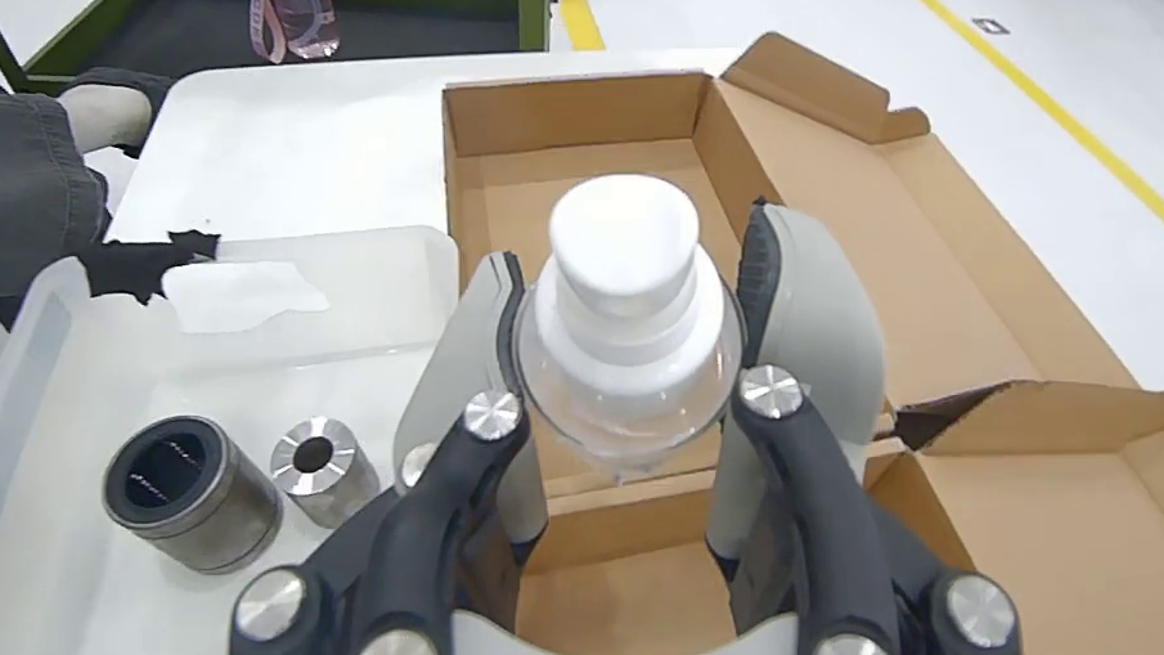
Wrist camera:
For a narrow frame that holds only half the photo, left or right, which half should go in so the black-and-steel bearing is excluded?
Right.
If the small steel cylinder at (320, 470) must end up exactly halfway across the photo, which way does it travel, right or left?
Right.
